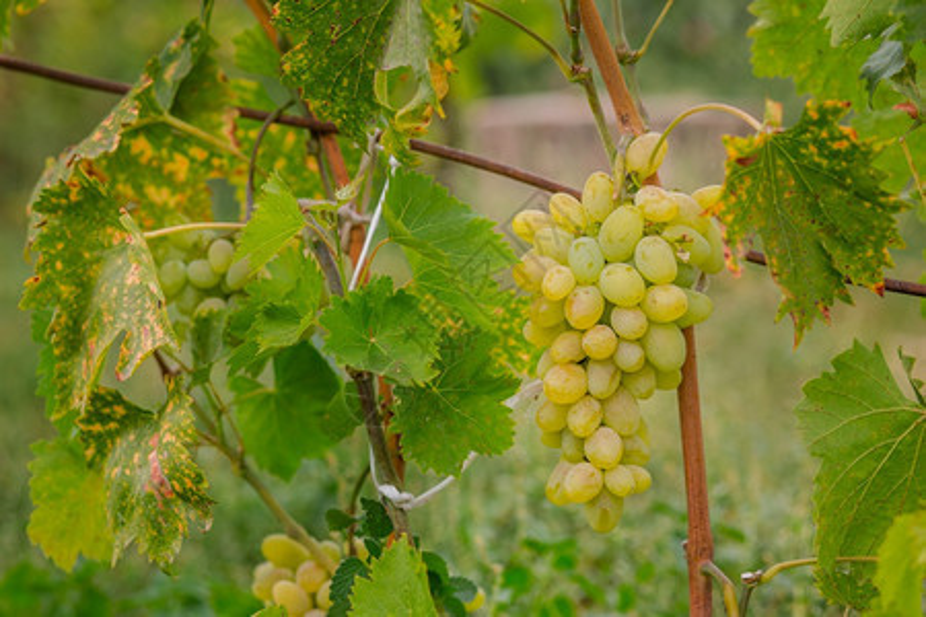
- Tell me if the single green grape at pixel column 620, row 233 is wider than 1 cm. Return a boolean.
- True
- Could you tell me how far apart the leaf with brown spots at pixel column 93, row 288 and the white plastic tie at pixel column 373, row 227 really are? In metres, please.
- Roughly 0.181 m in a straight line.
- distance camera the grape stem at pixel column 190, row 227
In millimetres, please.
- About 925 mm from the camera.
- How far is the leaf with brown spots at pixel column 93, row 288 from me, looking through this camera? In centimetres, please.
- The camera is 91.1 cm from the leaf with brown spots at pixel column 93, row 288.
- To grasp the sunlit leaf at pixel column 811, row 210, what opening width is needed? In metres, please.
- Close to 0.097 m.
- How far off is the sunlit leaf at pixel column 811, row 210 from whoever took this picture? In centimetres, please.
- Looks like 81.6 cm.
